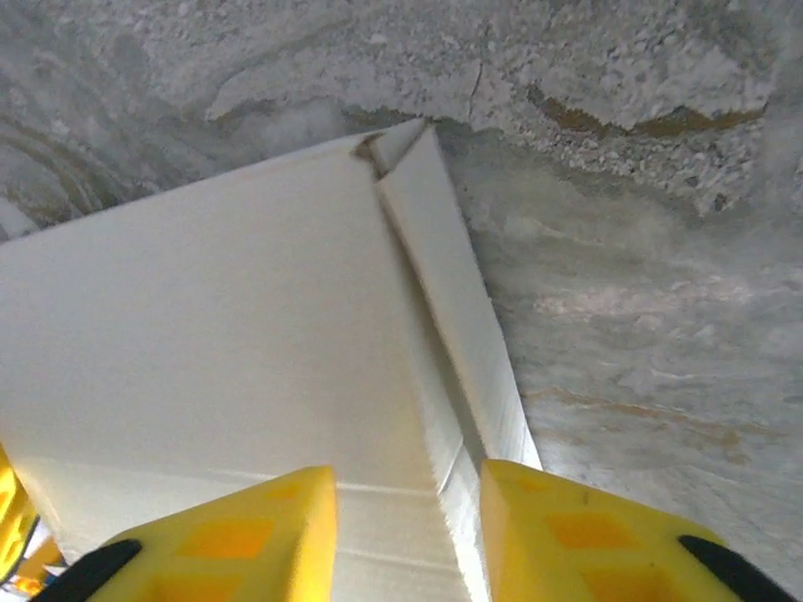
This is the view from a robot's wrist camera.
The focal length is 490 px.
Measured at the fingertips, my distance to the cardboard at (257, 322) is 57 mm.
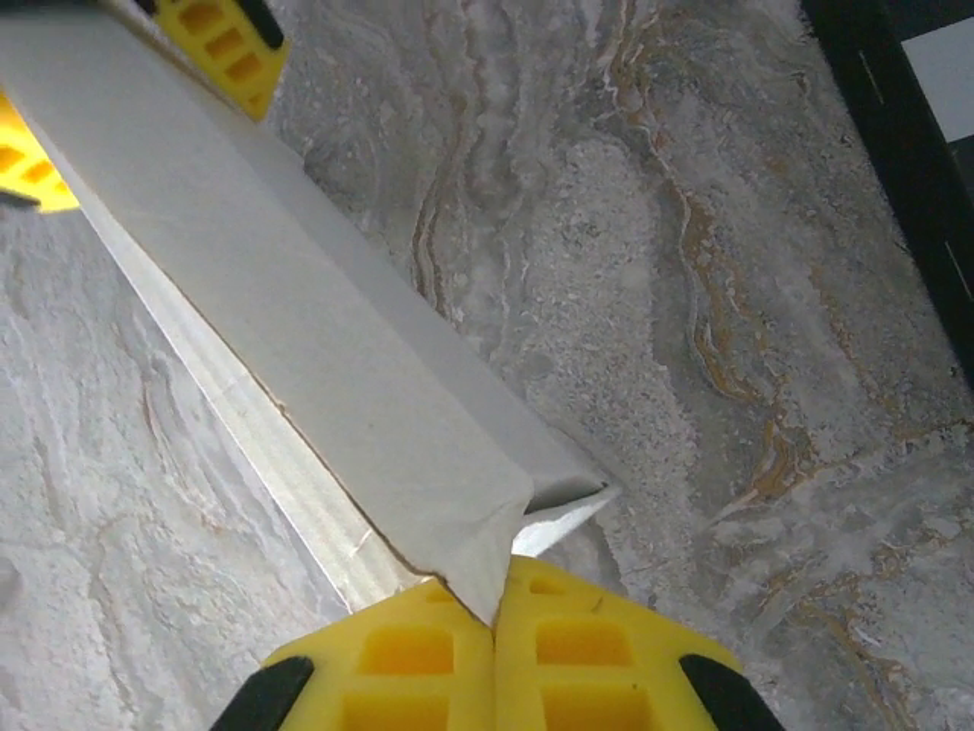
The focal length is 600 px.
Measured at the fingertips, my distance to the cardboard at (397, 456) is 26 mm.
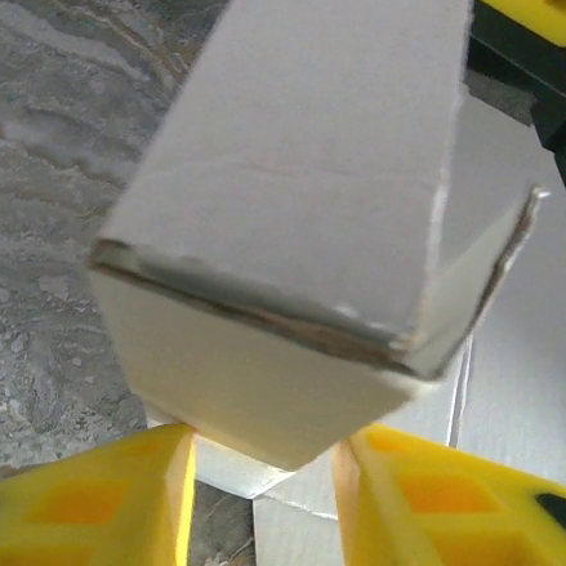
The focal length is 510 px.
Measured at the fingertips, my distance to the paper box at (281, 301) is 55 mm.
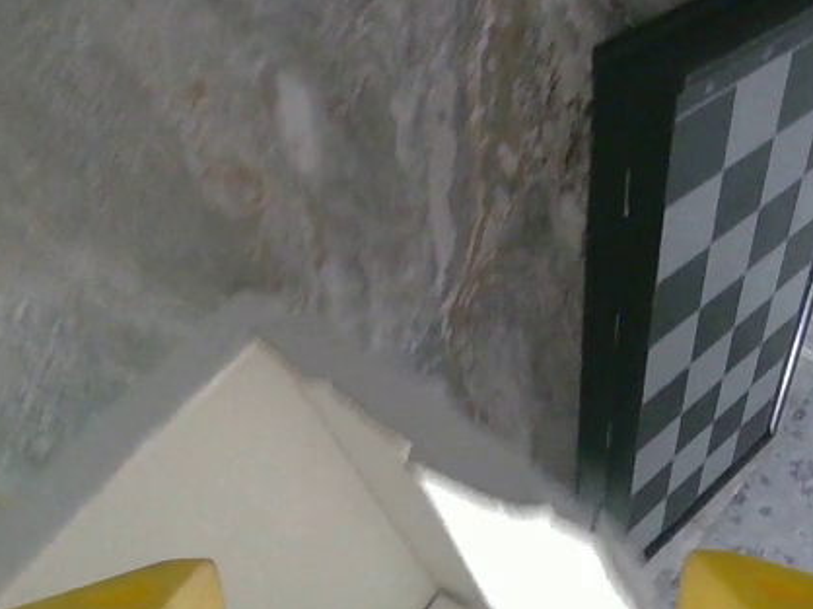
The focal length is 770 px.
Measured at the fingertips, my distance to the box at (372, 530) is 233 mm.
